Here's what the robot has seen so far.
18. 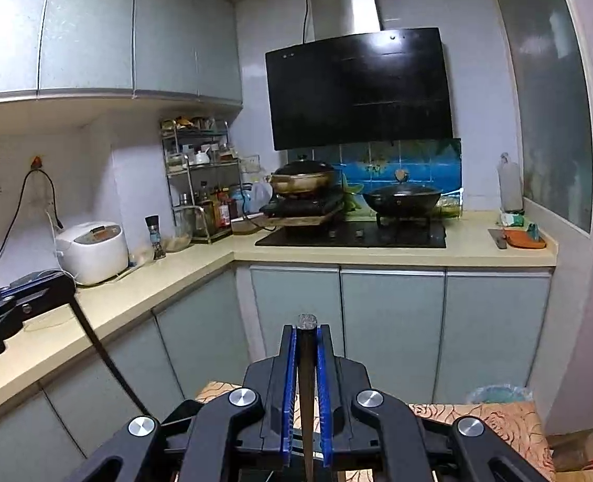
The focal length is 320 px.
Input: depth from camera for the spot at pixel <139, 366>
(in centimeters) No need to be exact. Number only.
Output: 84
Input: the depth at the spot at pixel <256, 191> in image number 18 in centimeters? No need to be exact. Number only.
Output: 169
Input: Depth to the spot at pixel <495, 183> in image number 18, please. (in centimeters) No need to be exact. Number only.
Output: 130
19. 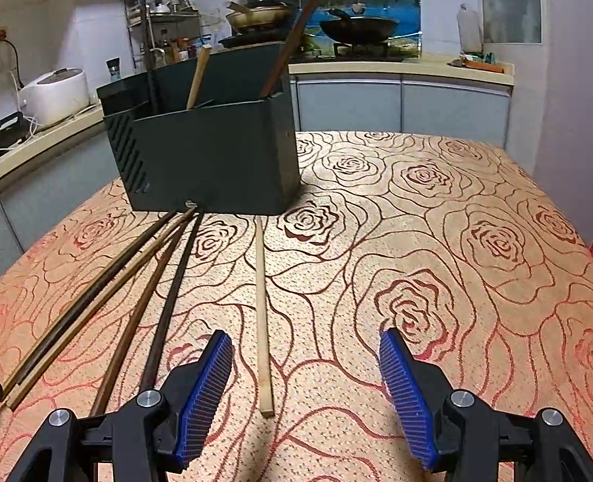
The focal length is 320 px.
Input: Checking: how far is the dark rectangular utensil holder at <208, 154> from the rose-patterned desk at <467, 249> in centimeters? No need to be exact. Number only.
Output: 25
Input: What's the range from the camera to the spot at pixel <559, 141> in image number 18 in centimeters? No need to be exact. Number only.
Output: 74
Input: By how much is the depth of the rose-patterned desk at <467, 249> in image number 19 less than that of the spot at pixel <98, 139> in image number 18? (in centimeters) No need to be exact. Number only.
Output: 92
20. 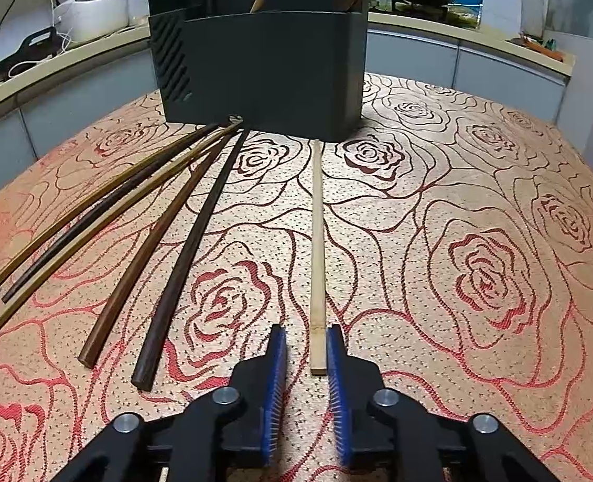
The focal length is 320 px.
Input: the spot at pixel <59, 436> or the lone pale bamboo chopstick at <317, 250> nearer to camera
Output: spot at pixel <59, 436>
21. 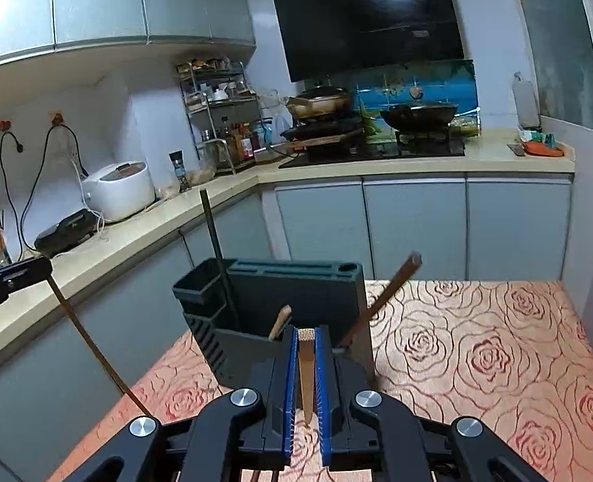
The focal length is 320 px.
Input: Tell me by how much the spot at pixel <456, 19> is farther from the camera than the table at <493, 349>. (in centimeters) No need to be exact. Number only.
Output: 75
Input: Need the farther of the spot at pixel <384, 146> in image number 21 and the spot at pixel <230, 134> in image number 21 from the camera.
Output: spot at pixel <230, 134> in image number 21
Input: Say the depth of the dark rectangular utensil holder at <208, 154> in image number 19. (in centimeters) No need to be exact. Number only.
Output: 30
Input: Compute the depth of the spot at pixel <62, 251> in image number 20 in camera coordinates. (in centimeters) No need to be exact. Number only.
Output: 17
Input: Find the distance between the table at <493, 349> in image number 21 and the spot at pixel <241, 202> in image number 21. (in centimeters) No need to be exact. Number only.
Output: 105
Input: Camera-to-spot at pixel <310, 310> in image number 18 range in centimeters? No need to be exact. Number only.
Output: 122
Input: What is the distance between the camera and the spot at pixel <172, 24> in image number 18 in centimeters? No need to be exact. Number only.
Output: 115
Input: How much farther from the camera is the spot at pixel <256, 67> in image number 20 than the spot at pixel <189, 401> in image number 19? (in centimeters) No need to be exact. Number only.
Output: 17
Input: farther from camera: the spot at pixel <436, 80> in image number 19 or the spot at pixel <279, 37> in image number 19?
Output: spot at pixel <279, 37> in image number 19
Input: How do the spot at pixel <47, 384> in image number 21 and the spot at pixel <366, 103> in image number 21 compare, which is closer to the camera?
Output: spot at pixel <47, 384> in image number 21
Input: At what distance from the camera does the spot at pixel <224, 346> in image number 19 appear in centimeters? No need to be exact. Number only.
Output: 11
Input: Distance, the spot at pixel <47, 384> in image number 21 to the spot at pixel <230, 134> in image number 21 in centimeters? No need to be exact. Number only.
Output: 135
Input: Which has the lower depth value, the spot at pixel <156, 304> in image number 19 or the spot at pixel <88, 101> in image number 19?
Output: spot at pixel <156, 304> in image number 19
